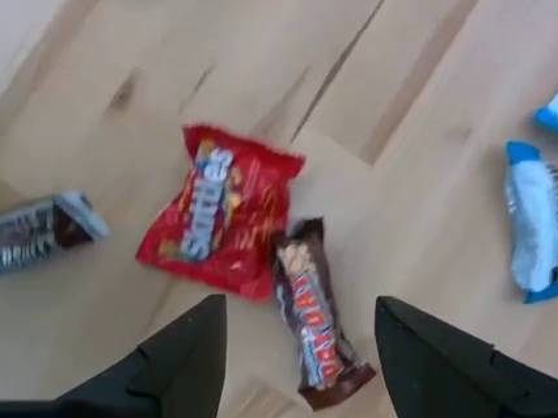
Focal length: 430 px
[request] What is the up/down distance the TCP must travel in the tool frame to align with the dark brown bar @ (315, 315)? (Unit: inches)
[reply] down 2 inches
[request] Give the depth of the dark brown bar @ (315, 315) relative to the camera. (Unit: inches)
[reply] 8 inches
[request] Operator question: is the red packet @ (212, 209) on the right of the gripper? True or false?
[reply] false
[request] Forward gap along the gripper's axis between gripper tips and the red packet @ (212, 209)? (Unit: inches)
[reply] 4 inches
